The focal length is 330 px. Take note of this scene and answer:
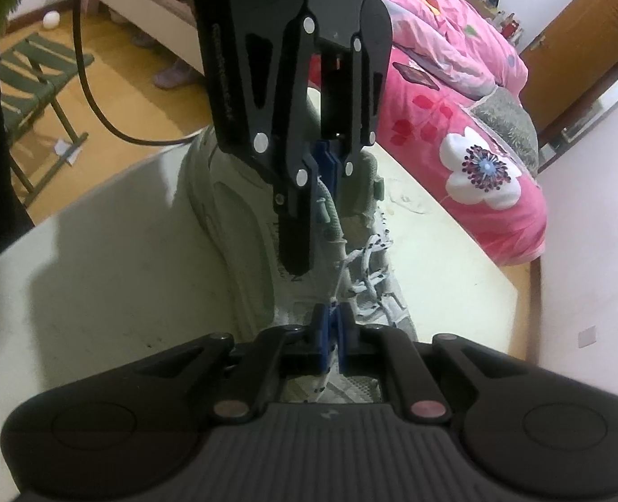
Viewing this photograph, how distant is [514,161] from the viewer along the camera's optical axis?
0.82 m

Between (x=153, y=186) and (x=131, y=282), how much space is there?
0.08m

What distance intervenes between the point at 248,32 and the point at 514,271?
1.84 meters

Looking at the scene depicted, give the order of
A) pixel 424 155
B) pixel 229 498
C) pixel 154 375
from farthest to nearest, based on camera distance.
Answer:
pixel 424 155 > pixel 154 375 > pixel 229 498

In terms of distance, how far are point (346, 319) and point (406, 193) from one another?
0.30 meters

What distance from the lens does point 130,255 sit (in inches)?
8.64

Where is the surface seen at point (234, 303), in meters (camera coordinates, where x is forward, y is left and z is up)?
(0.235, 0.053, -0.038)

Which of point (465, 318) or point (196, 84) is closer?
point (465, 318)

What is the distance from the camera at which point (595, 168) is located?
1517 mm

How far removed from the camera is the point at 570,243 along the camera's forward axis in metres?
1.45

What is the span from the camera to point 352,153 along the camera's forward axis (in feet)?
0.57

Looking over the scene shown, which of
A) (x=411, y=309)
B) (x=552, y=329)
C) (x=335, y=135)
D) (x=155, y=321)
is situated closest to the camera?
(x=335, y=135)

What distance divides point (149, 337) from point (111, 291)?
42mm

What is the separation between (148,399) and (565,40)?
10.994 ft

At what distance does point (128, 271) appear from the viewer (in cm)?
21.4

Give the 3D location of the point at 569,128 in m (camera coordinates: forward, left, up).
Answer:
(2.364, -2.529, 1.174)

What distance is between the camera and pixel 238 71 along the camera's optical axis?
0.349 ft

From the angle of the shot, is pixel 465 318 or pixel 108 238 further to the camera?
pixel 465 318

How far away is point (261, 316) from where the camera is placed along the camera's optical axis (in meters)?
0.20

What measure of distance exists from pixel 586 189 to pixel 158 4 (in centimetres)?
242.3

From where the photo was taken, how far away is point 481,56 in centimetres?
97.6

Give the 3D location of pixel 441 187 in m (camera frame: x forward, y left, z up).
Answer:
(0.810, -0.343, 0.162)

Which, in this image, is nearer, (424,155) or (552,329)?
(424,155)
